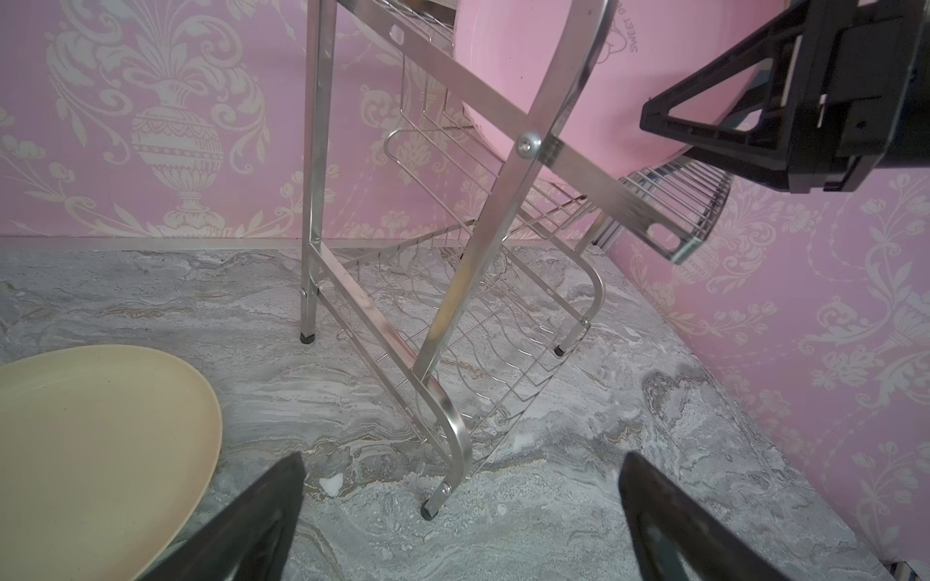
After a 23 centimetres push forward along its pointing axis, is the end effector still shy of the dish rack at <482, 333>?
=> Yes
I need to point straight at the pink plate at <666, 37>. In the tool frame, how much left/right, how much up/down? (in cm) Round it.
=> Right: 14 centimetres / up: 13 centimetres
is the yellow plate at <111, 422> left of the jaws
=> Yes
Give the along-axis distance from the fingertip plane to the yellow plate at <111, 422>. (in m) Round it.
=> 0.14 metres
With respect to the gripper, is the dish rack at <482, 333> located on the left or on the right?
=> Right
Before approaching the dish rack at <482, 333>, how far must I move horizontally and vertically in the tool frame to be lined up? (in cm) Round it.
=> Right: 4 centimetres / down: 21 centimetres
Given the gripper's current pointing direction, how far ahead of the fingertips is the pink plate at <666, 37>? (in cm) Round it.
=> 21 centimetres
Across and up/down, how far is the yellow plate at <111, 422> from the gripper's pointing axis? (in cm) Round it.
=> Left: 30 centimetres / down: 14 centimetres
